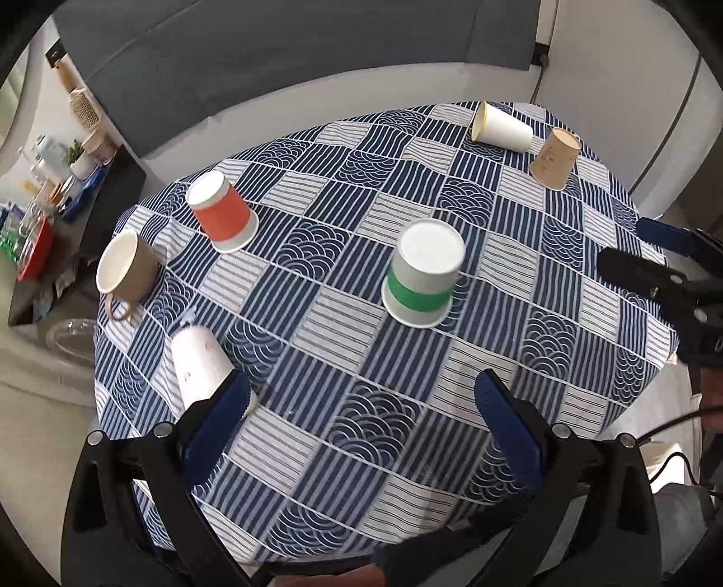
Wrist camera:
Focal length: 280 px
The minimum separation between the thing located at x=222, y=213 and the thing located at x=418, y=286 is 18 cm.
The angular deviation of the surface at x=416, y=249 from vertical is 89°.
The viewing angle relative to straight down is 24°.
